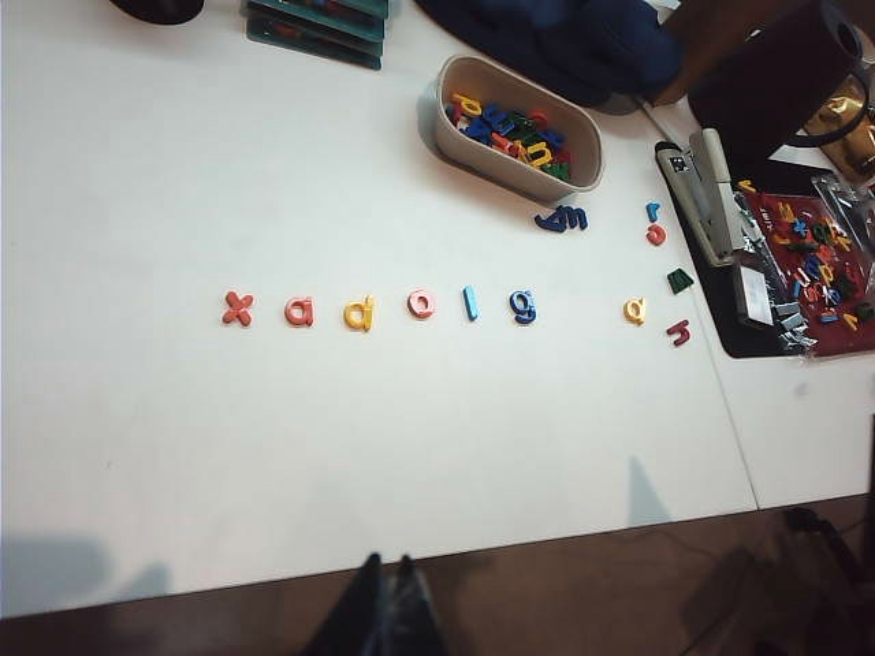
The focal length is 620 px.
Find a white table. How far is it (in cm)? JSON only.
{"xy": [164, 164], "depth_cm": 49.1}
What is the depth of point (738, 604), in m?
1.473
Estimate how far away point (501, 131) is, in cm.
64.6
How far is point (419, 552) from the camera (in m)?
0.459
